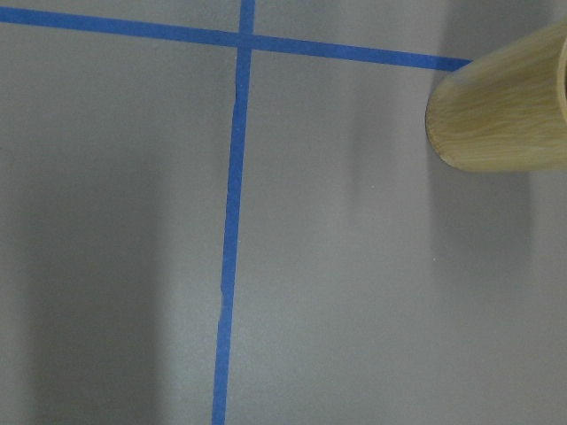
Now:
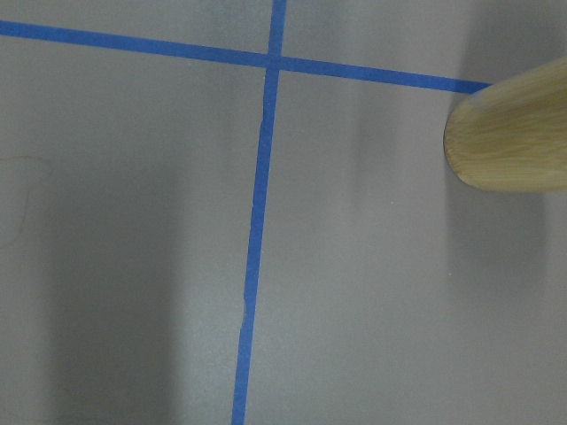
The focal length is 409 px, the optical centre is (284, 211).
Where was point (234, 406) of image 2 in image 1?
[214, 401]
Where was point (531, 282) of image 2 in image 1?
[517, 266]
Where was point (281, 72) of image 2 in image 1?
[253, 51]
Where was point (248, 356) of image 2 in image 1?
[227, 349]
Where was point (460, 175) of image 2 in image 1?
[442, 156]
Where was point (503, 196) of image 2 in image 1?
[488, 177]
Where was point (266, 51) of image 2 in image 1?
[237, 30]
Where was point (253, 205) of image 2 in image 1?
[228, 193]
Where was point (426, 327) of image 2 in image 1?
[411, 314]
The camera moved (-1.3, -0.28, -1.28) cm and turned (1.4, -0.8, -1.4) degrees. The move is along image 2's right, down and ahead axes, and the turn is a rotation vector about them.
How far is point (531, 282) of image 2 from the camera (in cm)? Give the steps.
In image 1: (517, 266)
Lens distortion: small
Corrected for the turn = (517, 266) rotated by (-1.4, 0.8, 1.4) degrees = (524, 283)
Shift in x = 524 − 531 = -7 px, too small to triangulate
Depth by eye ≈ 34.2 cm
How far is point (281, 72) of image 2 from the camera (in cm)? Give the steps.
In image 1: (253, 51)
Lens distortion: small
Corrected for the turn = (253, 51) rotated by (-1.4, 0.8, 1.4) degrees = (263, 62)
Shift in x = 263 − 281 = -18 px
Pixels from centre = 263 − 284 = -21 px
Depth = (focal length × move right − pixels from centre × move ahead) / shift = (409 × (-1.3) − (-21) × (-1.28)) / (-18) = (-531.7 − 26.88) / (-18) = -558.58 / (-18) = 31.0 cm
